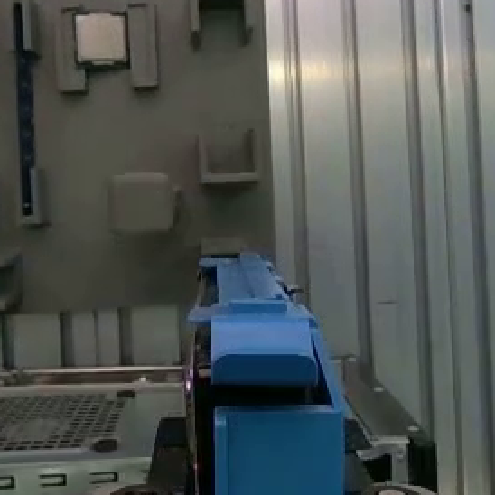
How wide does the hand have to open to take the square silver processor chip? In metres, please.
0.031

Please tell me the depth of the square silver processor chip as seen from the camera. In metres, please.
0.467

